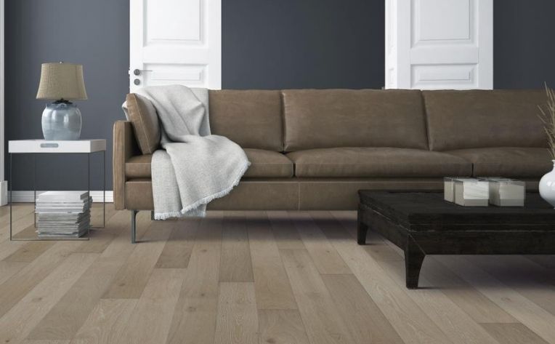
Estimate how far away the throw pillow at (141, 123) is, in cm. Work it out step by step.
Opposite edges: (131, 93), (152, 153)
True span: about 34.3 cm
Span in the image = sqrt((152 - 131)^2 + (153 - 93)^2) = 64 px
Focal length: about 630 px
Distance from the camera = focal length * true span / span in the image = 630 * 34.3 / 64 = 337.6 cm
